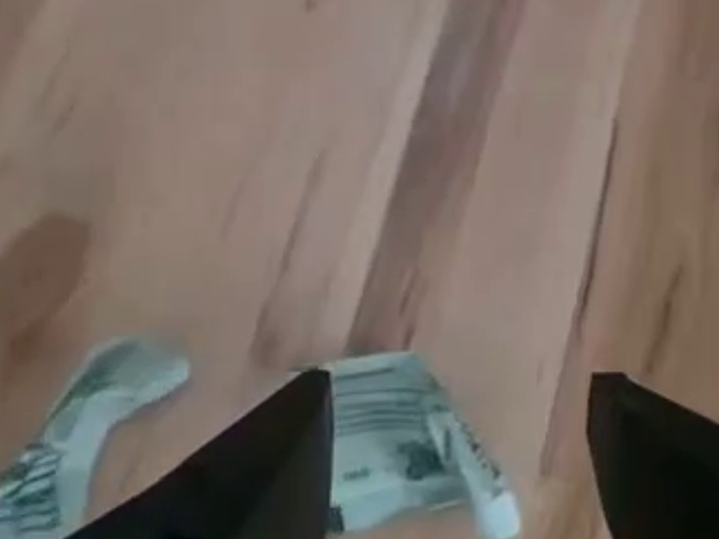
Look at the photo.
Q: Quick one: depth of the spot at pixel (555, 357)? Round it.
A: 6 inches
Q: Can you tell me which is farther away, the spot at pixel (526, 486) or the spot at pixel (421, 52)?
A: The spot at pixel (421, 52)
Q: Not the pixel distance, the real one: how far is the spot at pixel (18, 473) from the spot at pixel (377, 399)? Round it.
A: 3 inches
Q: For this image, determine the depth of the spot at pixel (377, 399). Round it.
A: 6 inches
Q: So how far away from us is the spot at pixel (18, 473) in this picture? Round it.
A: 6 inches
